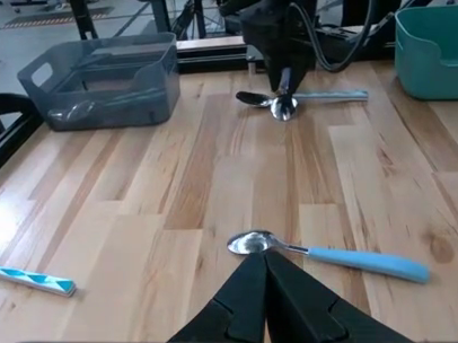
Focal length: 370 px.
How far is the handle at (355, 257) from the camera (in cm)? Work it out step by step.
Actual size ≈ 8.7 cm
Endpoints: (311, 247), (428, 274)
Apparent size = √((428 − 311)² + (274 − 247)²) = 120 px
Distance from the camera = focal length × actual size ÷ apparent size = 370 × 8.7 ÷ 120 = 26.8 cm
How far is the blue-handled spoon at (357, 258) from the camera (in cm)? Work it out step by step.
Actual size ≈ 15.6 cm
Endpoints: (230, 238), (427, 270)
Apparent size = √((427 − 230)² + (270 − 238)²) = 200 px
Distance from the camera = focal length × actual size ÷ apparent size = 370 × 15.6 ÷ 200 = 28.9 cm
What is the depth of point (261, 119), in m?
0.48
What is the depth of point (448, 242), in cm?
29.6
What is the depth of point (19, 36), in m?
4.12
